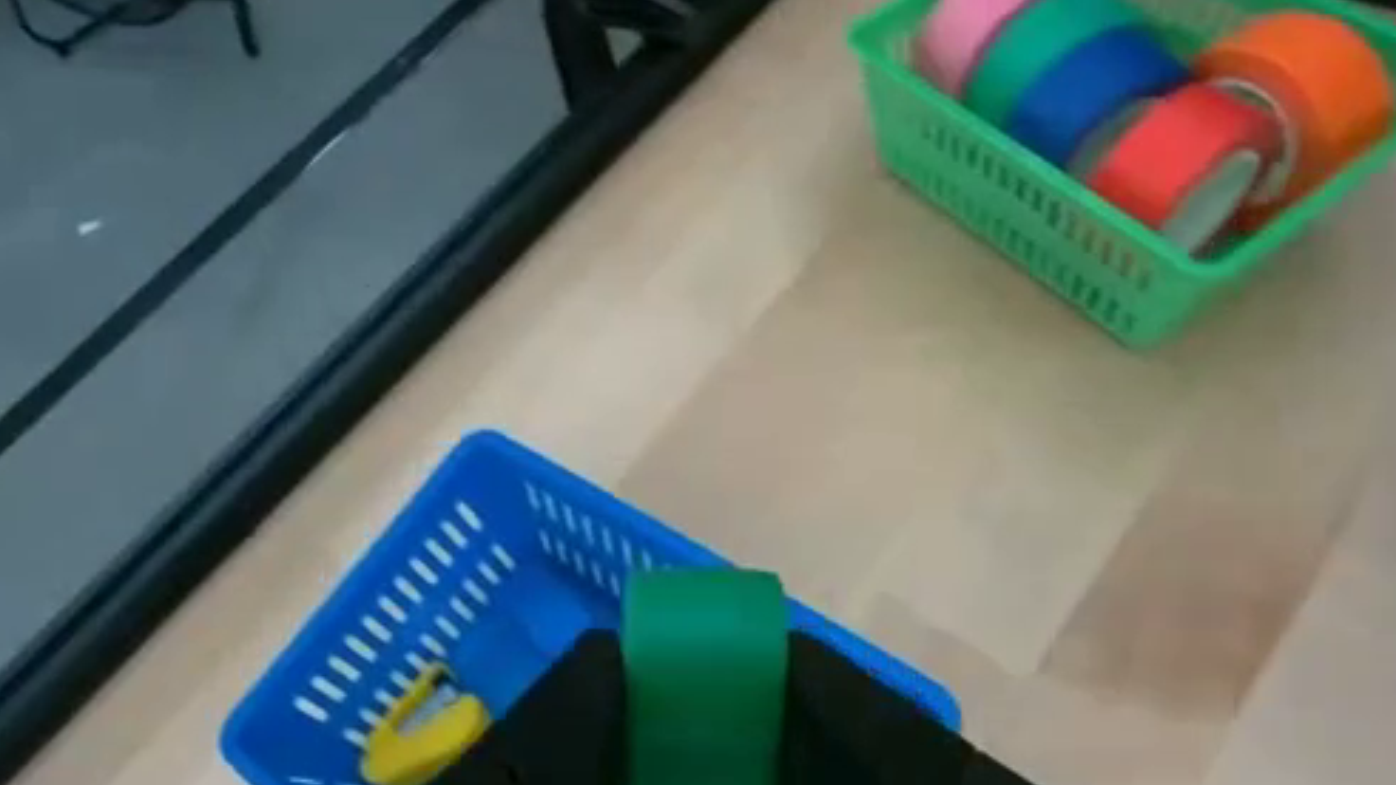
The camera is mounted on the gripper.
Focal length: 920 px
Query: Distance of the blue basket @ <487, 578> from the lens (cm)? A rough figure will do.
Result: About 29 centimeters
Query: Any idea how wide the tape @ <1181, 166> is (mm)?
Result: About 39 millimeters
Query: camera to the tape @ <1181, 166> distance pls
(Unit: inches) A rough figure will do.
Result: About 10 inches
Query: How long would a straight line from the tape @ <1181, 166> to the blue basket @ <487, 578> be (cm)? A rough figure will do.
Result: About 24 centimeters
